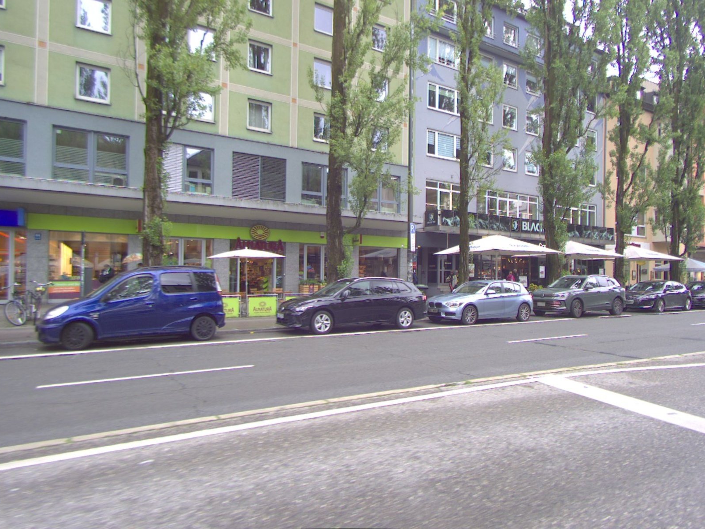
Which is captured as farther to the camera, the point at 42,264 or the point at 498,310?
the point at 42,264

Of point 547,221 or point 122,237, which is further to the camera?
point 547,221

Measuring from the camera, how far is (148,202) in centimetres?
1413

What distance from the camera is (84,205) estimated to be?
18.1m

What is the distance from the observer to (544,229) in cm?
2486

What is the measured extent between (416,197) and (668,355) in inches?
798

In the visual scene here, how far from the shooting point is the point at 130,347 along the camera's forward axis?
30.0ft

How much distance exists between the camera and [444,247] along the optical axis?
2466 centimetres

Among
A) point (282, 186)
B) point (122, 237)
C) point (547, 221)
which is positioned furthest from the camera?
point (547, 221)

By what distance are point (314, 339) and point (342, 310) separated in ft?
5.74

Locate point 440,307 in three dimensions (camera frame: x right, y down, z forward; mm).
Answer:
(2832, 1342, 14011)

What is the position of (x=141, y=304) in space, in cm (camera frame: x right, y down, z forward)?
(-460, 85, 941)

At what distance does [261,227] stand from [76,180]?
315 inches

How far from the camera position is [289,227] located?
2254 centimetres

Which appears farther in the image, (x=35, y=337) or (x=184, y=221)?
(x=184, y=221)

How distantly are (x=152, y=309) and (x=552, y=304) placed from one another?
14.1 metres

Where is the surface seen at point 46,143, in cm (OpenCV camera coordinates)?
(-1240, -473, 1752)

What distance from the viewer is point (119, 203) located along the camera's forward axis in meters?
18.4

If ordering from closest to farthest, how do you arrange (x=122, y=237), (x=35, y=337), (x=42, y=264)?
(x=35, y=337), (x=42, y=264), (x=122, y=237)

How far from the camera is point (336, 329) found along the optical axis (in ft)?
37.6

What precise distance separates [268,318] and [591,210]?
3257 centimetres

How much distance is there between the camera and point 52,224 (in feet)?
57.4

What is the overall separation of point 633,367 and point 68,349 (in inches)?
392
